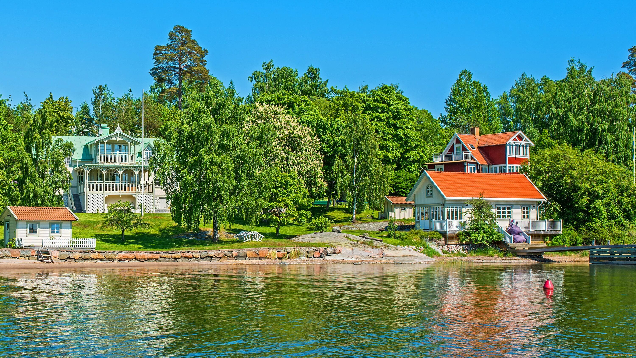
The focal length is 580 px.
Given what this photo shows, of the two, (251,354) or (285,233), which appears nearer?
(251,354)

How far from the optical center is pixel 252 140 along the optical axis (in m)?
52.0

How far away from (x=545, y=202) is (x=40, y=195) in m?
46.6

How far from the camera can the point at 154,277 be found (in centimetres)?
3538

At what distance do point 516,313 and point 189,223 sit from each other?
29473 mm

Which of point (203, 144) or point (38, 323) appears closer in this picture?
point (38, 323)

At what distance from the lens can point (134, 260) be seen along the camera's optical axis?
139 ft

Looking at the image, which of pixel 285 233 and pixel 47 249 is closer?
pixel 47 249

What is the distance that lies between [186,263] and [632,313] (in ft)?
98.9

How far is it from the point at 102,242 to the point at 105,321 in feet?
84.9

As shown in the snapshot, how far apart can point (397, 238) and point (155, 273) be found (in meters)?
22.5

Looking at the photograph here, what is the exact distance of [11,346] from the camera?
17.7 metres

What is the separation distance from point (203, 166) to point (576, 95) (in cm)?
5566

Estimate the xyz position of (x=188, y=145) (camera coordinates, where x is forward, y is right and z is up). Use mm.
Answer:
(49156, -10960, 2873)

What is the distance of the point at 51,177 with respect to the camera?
4816cm

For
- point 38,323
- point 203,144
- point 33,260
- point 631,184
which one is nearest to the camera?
point 38,323

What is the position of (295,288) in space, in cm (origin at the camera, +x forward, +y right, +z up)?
(3059, -121, -580)

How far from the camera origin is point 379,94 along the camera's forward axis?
243 ft

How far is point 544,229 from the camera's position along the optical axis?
2128 inches

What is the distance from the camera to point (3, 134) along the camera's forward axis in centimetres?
5884

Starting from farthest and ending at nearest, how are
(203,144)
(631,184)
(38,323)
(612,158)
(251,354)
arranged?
(612,158) → (631,184) → (203,144) → (38,323) → (251,354)

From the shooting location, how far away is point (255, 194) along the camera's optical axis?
48.8 m

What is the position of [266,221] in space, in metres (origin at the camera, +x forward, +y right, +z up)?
(60.97, -5.42, -4.50)
